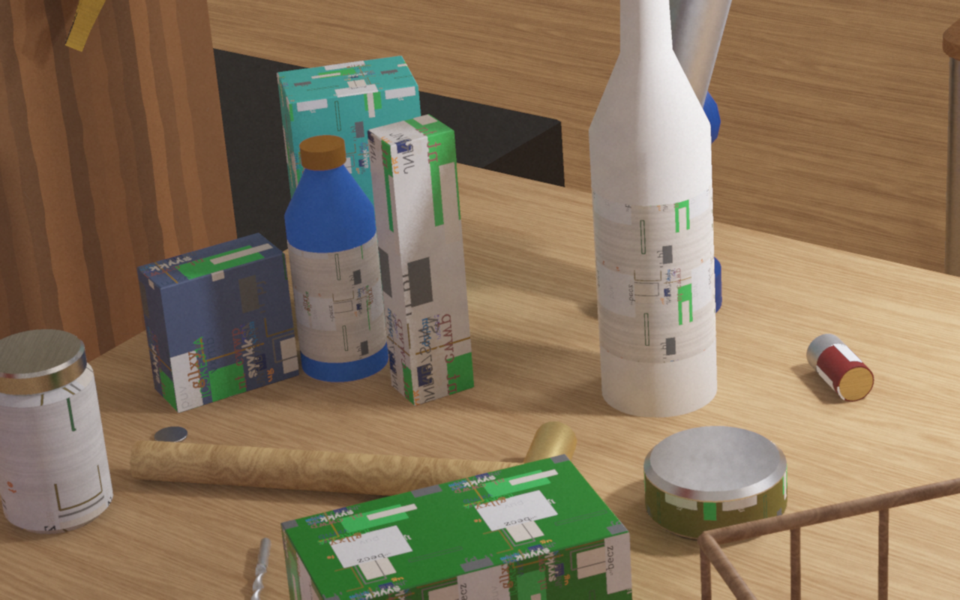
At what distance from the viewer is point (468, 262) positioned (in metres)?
1.714

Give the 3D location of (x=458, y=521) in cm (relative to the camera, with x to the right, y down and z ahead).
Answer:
(-1.2, 12.2, 126.1)

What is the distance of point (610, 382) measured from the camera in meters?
1.492

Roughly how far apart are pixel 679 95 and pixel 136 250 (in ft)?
2.429

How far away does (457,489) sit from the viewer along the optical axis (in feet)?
4.239

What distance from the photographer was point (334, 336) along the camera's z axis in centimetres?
154.0

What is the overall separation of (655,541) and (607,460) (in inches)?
3.91

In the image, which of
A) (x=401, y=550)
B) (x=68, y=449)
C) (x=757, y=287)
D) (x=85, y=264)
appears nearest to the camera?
(x=401, y=550)

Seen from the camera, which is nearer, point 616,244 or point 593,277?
point 616,244

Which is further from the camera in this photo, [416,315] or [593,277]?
[593,277]

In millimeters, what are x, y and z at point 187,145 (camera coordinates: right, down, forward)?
(-260, -137, 2029)

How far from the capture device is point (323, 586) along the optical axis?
47.72 inches

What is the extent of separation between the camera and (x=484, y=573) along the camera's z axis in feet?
3.998

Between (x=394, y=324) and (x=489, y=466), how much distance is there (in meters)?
0.160

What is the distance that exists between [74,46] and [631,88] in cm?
59.2

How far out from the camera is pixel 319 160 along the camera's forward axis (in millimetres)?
1500

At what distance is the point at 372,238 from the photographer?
1.529 m
